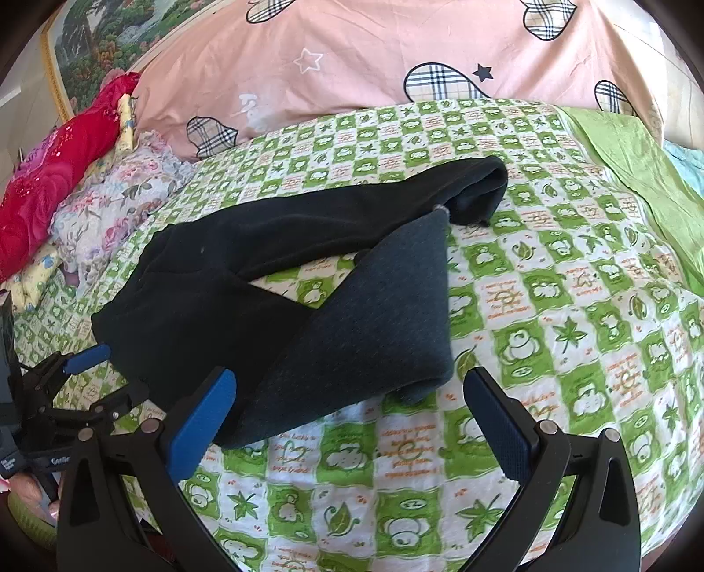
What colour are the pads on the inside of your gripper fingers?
Blue
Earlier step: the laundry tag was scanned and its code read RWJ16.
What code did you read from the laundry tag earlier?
RWJ16
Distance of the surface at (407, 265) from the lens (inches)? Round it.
Roughly 6 inches from the viewpoint.
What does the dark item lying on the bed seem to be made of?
Soft fabric
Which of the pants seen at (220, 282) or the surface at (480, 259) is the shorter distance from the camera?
the surface at (480, 259)
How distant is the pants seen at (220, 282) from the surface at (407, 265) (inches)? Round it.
About 8 inches, straight-line.
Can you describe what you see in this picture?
A dark, partly folded garment lies on a bed with a patterned sheet, with gripper jaws in the foreground and bedding piled around the edges.
